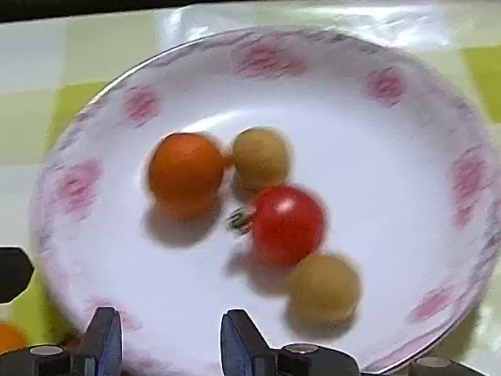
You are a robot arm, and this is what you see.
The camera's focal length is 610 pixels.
[request] From the camera's view, does putting your hand on the right side of the large dark tomato at (284, 219) and pushing move the large dark tomato at (284, 219) toward the small round orange citrus fruit at (185, 171)?
[reply] yes
[request] Of the small round orange citrus fruit at (185, 171) or the large dark tomato at (284, 219), which would a right-moving sweep hit last?
[reply] the large dark tomato
